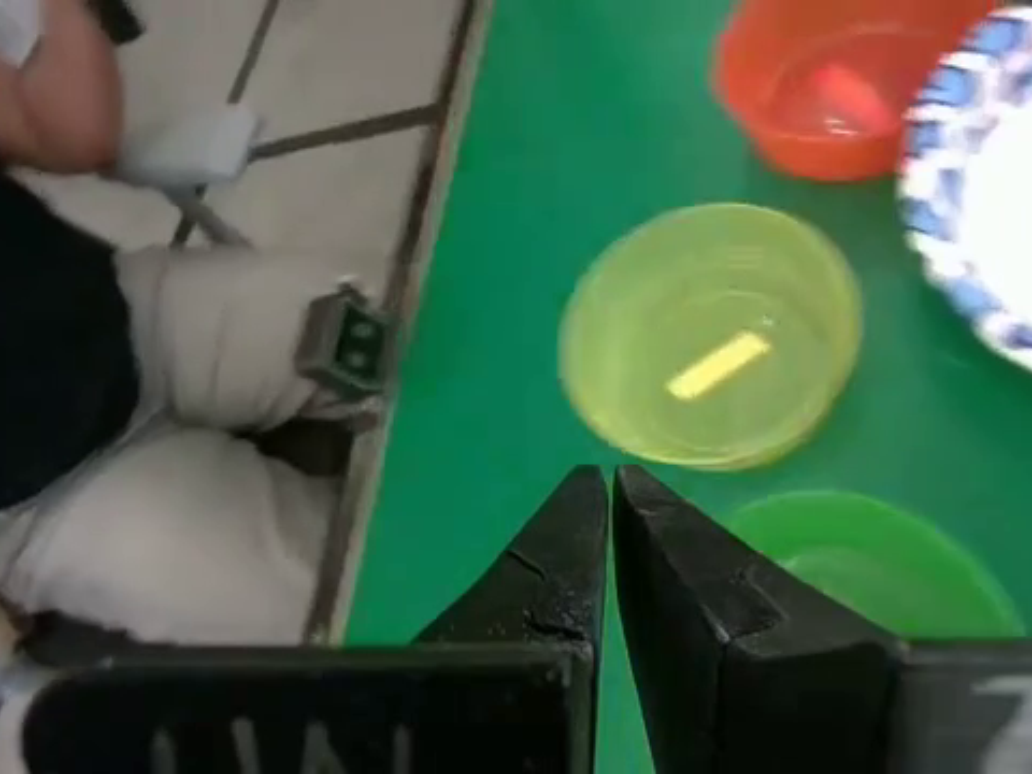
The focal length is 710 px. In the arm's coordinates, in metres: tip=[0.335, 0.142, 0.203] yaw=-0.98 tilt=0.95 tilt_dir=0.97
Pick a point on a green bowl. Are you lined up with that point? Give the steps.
Green bowl: at (858, 564)
Going straight down, the gripper lands at: (825, 662)
Gap right in the picture ≈ 0.019 m
Gap up in the picture ≈ 0.035 m
Picture right, in the arm's axes = (cos(yaw), sin(yaw)) = (cos(-0.98), sin(-0.98)) = (0.557, -0.830)
Picture up, in the arm's axes = (-sin(yaw), cos(yaw)) = (0.830, 0.557)
Move = gap right × picture right + gap up × picture up = 0.019 × (0.557, -0.830) + 0.035 × (0.830, 0.557) = (0.040, 0.004) m
Goal = tip + move = (0.335, 0.142) + (0.040, 0.004) = (0.375, 0.146) m
Distance to move = √(0.040² + 0.004²) = 0.040 m
Lined up (within 0.02 m)? 0.040 ≥ 0.02, so no
